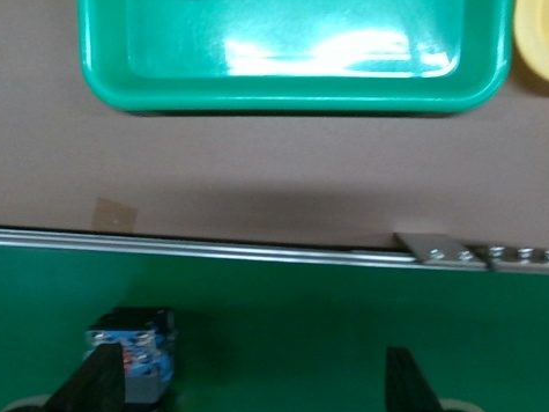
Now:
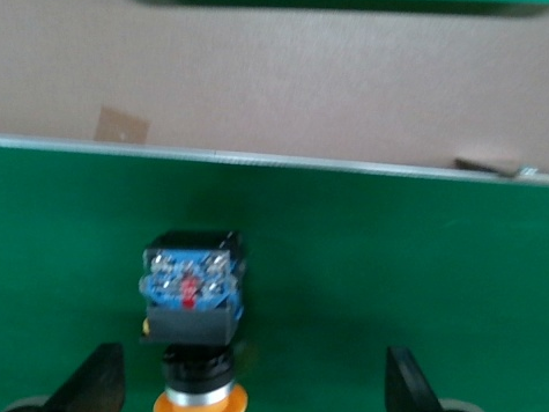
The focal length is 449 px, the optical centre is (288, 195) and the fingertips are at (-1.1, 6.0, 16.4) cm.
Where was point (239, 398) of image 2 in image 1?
out of view
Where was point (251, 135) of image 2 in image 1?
[221, 218]
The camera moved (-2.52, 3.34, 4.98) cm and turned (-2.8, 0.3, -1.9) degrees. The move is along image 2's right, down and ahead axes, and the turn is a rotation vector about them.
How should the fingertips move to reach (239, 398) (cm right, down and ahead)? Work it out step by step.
Match in image 1: out of view, so can't triangulate
Estimated depth ≈ 17.4 cm
Right of the camera = (x − centre x) × depth / focal length = (239 − 288) × 17.4 / 449 = -1.9 cm
Down from the camera = (y − centre y) × depth / focal length = (398 − 195) × 17.4 / 449 = 7.9 cm
Offset = (right, down, depth) − fingertips = (-1.9, 7.9, 17.4) − (-1.1, 6.0, 16.4) = (-0.8, 1.9, 1.0) cm
If I closed now, would that point be between the fingertips? no
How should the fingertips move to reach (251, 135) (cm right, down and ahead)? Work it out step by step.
Match in image 1: (221, 218)
Lens distortion: small
With the camera's turn undone = (221, 218) rotated by (2.8, -0.3, 1.9) degrees = (218, 194)
Parallax in y = 194 − 135 = 59 px
Pixels from centre = 194 − 195 = -1 px
Depth = (focal length × move down − pixels from centre × move ahead) / parallax = (449 × 3.34 − (-1) × 4.98) / 59 = (1499.66 − (-4.98)) / 59 = 1504.64 / 59 = 25.5 cm
Right of the camera = (x − centre x) × depth / focal length = (251 − 288) × 25.5 / 449 = -2.1 cm
Down from the camera = (y − centre y) × depth / focal length = (135 − 195) × 25.5 / 449 = -3.4 cm
Offset = (right, down, depth) − fingertips = (-2.1, -3.4, 25.5) − (-1.1, 6.0, 16.4) = (-1.0, -9.4, 9.1) cm
If I closed now, would that point be between the fingertips? no
